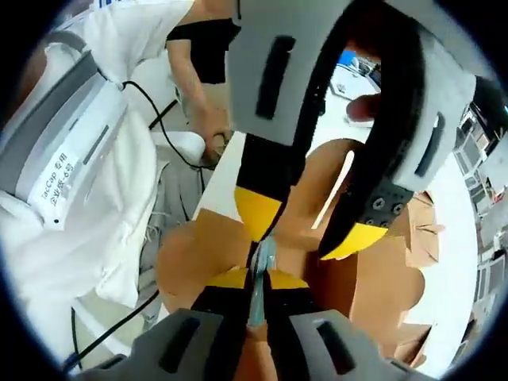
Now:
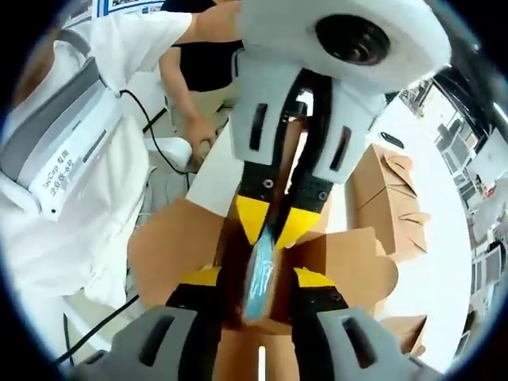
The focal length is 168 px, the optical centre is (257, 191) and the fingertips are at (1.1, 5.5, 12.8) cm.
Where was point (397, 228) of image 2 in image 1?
[414, 238]
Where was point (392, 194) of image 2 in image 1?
[411, 203]
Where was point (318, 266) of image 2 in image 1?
[350, 276]
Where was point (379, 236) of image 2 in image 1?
[408, 246]
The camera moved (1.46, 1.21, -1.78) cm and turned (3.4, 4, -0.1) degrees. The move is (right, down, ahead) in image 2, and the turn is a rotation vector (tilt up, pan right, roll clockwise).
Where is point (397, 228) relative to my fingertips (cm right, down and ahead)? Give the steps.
In image 1: (414, 238)
Lens distortion: too large to triangulate
Estimated depth ≈ 15.3 cm
Right of the camera ≈ 17.7 cm
Down from the camera ≈ 4.6 cm
From the fingertips = (right, down, depth) - fingertips = (17.7, 4.6, 15.3) - (1.1, 5.5, 12.8) = (16.6, -0.9, 2.5) cm
If I closed now, would that point be between the fingertips? no
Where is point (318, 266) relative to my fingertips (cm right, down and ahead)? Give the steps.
In image 1: (350, 276)
Lens distortion: too large to triangulate
Estimated depth ≈ 13.5 cm
Right of the camera ≈ 5.6 cm
Down from the camera ≈ 6.8 cm
From the fingertips = (right, down, depth) - fingertips = (5.6, 6.8, 13.5) - (1.1, 5.5, 12.8) = (4.5, 1.3, 0.7) cm
If I closed now, would that point be between the fingertips? maybe
